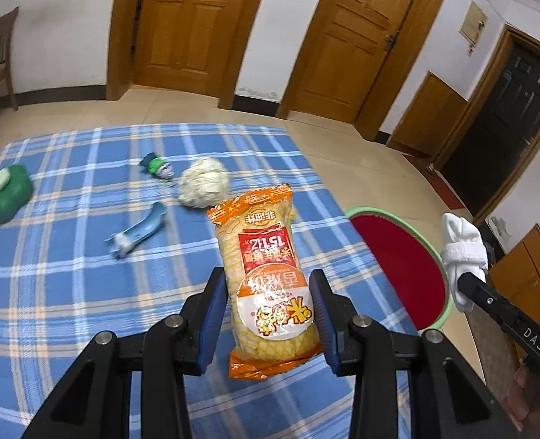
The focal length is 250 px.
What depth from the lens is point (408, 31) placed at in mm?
1370

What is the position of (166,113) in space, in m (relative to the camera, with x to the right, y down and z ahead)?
(-0.700, -0.712, 1.442)

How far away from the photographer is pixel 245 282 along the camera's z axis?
10.8cm

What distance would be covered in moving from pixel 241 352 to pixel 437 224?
1.883 m

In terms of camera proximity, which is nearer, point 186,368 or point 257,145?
point 186,368

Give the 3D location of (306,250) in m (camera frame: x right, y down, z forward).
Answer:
(0.042, 0.036, 0.279)

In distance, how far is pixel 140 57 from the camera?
144.4 centimetres

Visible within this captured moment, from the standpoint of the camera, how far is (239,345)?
9.8 centimetres

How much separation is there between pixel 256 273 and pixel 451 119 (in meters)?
2.862

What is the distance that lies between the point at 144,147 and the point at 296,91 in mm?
1683

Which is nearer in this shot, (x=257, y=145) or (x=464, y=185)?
(x=257, y=145)

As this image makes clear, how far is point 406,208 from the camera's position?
1.501 m

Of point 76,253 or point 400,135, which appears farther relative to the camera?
point 400,135

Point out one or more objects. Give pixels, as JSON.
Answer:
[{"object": "checked table", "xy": [53, 287]}]

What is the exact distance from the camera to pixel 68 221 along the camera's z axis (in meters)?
0.207

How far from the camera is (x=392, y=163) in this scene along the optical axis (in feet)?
6.352

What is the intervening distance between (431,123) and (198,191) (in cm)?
260.6

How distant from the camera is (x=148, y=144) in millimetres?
328
